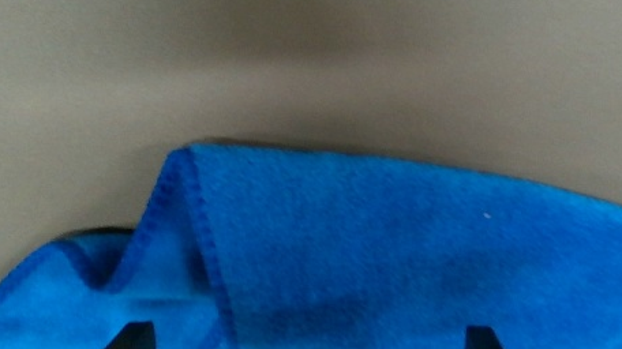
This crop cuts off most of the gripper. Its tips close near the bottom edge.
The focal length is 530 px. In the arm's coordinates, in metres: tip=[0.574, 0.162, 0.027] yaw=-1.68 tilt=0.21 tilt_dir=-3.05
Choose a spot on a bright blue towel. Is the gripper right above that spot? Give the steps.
Bright blue towel: at (311, 285)
Spot straight below the gripper: (315, 311)
Offset right in the picture ≈ -0.001 m
Offset up in the picture ≈ 0.009 m
Picture right, in the arm's axes = (cos(yaw), sin(yaw)) = (cos(-1.68), sin(-1.68)) = (-0.109, -0.994)
Picture up, in the arm's axes = (-sin(yaw), cos(yaw)) = (0.994, -0.109)
Move = offset right × picture right + offset up × picture up = -0.001 × (-0.109, -0.994) + 0.009 × (0.994, -0.109) = (0.009, 0.000) m
New position = tip + move = (0.574, 0.162) + (0.009, 0.000) = (0.583, 0.162) m
Distance to move = √(0.009² + 0.000²) = 0.009 m
Lined up (within 0.02 m)? 0.009 < 0.02, so yes
